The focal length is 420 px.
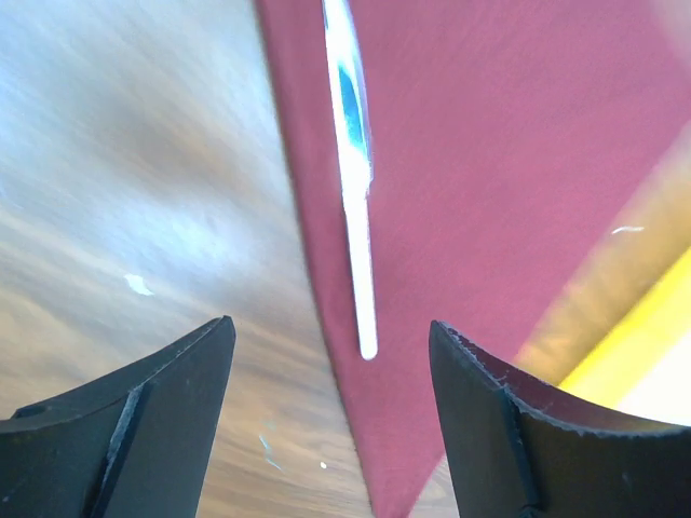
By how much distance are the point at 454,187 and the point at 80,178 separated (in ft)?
0.73

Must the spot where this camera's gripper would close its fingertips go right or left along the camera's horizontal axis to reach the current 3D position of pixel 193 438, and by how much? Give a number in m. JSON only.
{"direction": "left", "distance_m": 0.034}

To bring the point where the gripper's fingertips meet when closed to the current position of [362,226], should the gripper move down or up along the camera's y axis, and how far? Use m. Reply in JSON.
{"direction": "up", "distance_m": 0.048}

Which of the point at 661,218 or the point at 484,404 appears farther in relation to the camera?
the point at 661,218

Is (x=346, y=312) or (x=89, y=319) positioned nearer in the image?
(x=89, y=319)

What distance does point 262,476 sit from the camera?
0.33 meters

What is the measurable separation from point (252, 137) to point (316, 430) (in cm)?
22.6

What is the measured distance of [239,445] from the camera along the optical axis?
1.015ft

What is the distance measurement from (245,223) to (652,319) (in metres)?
0.39

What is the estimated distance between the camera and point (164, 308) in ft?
0.82

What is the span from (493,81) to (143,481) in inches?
11.18

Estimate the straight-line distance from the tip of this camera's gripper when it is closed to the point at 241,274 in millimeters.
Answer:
129

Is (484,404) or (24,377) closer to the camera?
(484,404)

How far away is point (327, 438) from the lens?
0.34 m

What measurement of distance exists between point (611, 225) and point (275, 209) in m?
0.30

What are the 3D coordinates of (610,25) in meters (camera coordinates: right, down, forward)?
(0.180, -0.166, 0.291)

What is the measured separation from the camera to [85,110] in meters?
0.20

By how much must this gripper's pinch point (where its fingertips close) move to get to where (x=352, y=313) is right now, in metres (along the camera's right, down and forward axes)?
(0.008, 0.012, 0.151)

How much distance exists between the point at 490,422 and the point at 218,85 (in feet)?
0.68

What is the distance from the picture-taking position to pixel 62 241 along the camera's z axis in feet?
0.71

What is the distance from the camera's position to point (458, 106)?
0.889 feet

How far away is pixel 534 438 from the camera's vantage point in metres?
0.07

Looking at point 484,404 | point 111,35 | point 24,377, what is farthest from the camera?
point 24,377

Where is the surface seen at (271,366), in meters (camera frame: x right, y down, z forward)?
(-0.057, 0.073, 0.294)

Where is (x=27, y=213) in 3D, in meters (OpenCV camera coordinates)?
(-0.162, -0.025, 0.208)

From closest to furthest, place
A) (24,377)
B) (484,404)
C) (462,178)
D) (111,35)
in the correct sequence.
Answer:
(484,404), (111,35), (24,377), (462,178)

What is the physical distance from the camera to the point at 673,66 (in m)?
0.33
